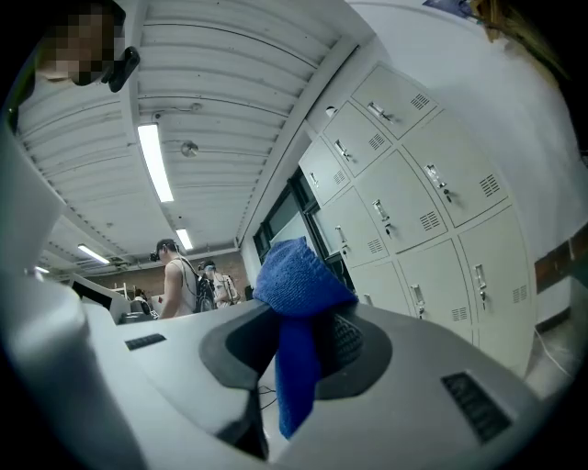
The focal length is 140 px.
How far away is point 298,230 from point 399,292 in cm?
206.4

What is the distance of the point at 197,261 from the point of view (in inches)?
153.24

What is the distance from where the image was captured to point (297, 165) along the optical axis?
2.229 metres

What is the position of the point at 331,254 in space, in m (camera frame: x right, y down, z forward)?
(0.511, 0.353, 2.011)

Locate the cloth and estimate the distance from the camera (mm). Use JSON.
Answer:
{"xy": [296, 274], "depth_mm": 79}

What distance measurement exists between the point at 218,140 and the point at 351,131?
1792 mm

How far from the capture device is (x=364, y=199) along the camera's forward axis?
0.703 meters

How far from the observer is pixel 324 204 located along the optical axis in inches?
37.04

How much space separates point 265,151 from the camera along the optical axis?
6.783 ft

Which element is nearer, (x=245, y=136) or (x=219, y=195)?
(x=245, y=136)

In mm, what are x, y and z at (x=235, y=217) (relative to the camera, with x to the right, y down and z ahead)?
(-1623, -370, 3502)

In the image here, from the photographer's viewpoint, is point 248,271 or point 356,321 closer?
point 356,321

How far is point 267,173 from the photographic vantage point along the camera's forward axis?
7.733 feet

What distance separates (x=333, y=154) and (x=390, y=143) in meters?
0.359

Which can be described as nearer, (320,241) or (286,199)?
(320,241)

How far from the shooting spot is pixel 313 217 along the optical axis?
2.219 metres

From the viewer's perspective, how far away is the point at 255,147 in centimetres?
193.0

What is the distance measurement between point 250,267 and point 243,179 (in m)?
2.815
